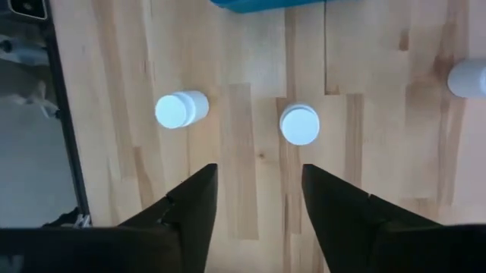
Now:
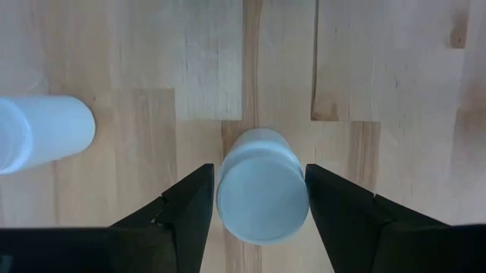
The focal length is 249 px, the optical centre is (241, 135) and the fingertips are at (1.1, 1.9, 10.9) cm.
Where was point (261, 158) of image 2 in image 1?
[299, 109]
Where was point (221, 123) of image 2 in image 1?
[276, 99]
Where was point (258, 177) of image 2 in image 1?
[300, 118]
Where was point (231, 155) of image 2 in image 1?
[284, 113]
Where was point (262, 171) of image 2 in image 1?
[301, 115]
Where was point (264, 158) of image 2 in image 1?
[301, 109]
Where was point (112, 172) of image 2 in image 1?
[217, 130]
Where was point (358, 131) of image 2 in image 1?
[351, 99]
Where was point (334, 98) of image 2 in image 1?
[337, 82]
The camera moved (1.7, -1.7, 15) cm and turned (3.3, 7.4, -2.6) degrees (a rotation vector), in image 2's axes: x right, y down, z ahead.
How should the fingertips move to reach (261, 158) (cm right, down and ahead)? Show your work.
Same point in image 1: (299, 109)
Lens distortion: small
With the camera's turn undone = (299, 109) rotated by (-3.3, -7.4, 2.6) degrees = (267, 126)
Shift in y = 126 - 158 = -32 px
Pixels from centre = 126 - 135 = -9 px
Depth = (focal length * move down - pixels from centre * move ahead) / shift = (249 * (-1.7) - (-9) * 15) / (-32) = (-423.3 - (-135)) / (-32) = -288.3 / (-32) = 9.0 cm
Right of the camera = (x - centre x) * depth / focal length = (261 - 241) * 9.0 / 249 = 0.7 cm
Down from the camera = (y - centre y) * depth / focal length = (158 - 135) * 9.0 / 249 = 0.8 cm
From the fingertips = (right, down, depth) - fingertips = (0.7, 0.8, 9.0) - (1.1, 1.9, 10.9) = (-0.4, -1.1, -1.9) cm
Would closing now pinch that exact spot? maybe
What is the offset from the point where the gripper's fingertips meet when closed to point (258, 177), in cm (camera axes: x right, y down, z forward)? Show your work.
Same point in image 1: (300, 118)
Lens distortion: small
With the camera's turn undone = (300, 118) rotated by (-3.3, -7.4, 2.6) degrees = (267, 135)
Shift in y = 135 - 177 = -42 px
Pixels from centre = 135 - 135 = 0 px
Depth = (focal length * move down - pixels from centre * move ahead) / shift = (249 * (-1.7) - 0 * 15) / (-42) = (-423.3 - 0) / (-42) = -423.3 / (-42) = 10.1 cm
Right of the camera = (x - centre x) * depth / focal length = (258 - 241) * 10.1 / 249 = 0.7 cm
Down from the camera = (y - centre y) * depth / focal length = (177 - 135) * 10.1 / 249 = 1.7 cm
From the fingertips = (right, down, depth) - fingertips = (0.7, 1.7, 10.1) - (1.1, 1.9, 10.9) = (-0.4, -0.2, -0.8) cm
Would closing now pinch that exact spot? yes
